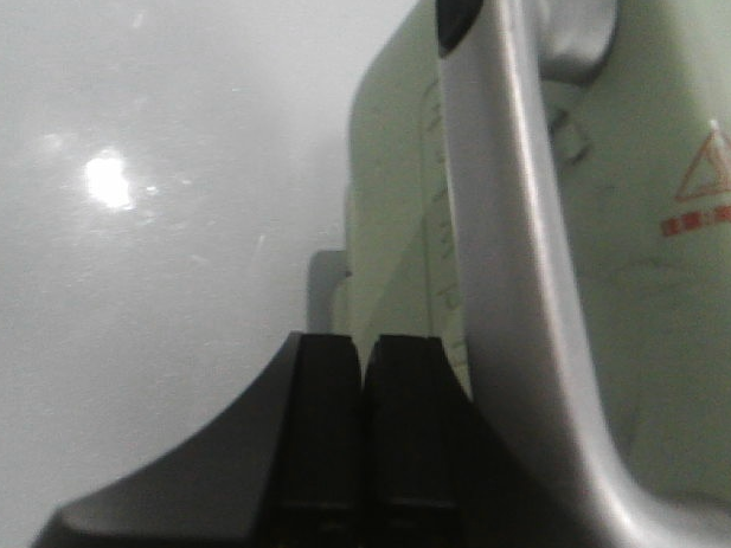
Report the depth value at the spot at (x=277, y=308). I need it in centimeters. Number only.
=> 32.9
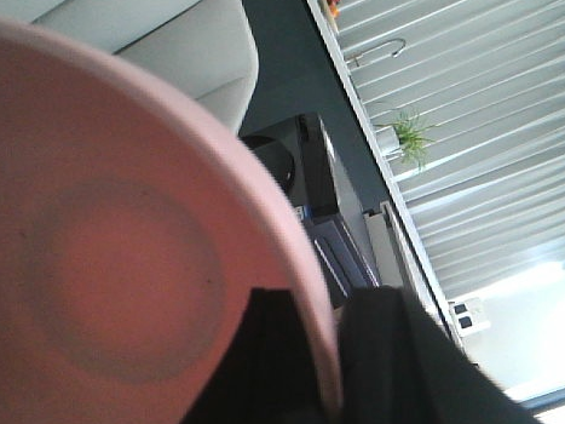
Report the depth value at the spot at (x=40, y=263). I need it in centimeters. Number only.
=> 16.9
